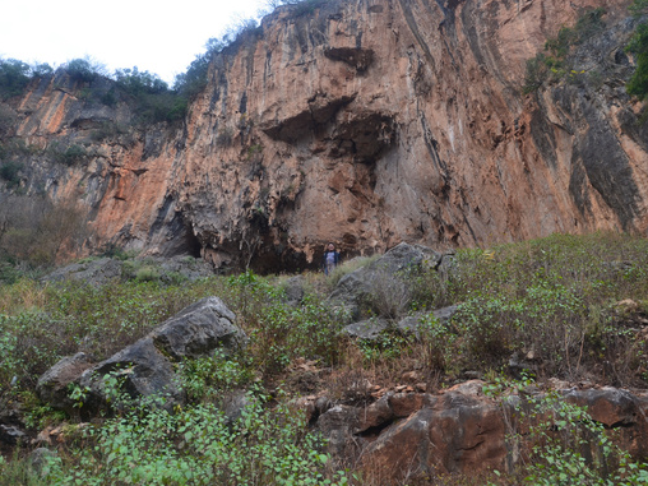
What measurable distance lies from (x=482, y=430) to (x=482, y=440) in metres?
0.08

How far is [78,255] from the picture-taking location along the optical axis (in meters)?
18.9

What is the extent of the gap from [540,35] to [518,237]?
244 inches

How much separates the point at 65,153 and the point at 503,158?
2027 centimetres

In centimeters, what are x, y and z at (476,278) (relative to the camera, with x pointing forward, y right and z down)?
(754, 252, 59)

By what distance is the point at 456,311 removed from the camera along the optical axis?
19.6 ft

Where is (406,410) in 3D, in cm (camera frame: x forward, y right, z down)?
(432, 78, 160)

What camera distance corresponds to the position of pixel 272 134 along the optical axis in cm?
1836

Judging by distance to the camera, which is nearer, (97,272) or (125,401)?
(125,401)

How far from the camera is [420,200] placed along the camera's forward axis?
15347mm

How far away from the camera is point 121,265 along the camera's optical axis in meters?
15.5

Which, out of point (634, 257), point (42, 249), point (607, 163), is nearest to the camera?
point (634, 257)

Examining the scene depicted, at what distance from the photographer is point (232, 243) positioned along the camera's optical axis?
59.9 feet

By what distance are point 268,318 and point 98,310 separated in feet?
10.1

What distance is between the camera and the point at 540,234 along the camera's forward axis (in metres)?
12.6

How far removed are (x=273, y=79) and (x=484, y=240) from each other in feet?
35.4

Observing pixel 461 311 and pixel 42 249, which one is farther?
pixel 42 249

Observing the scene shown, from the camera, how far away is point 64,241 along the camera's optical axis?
18646mm

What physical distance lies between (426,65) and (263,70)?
715cm

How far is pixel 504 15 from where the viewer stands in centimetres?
1448

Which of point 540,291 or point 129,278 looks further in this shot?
point 129,278

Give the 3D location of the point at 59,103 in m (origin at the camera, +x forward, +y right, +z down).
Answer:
(24.69, -14.95, -7.85)

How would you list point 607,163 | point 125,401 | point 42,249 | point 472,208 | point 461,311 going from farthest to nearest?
1. point 42,249
2. point 472,208
3. point 607,163
4. point 461,311
5. point 125,401
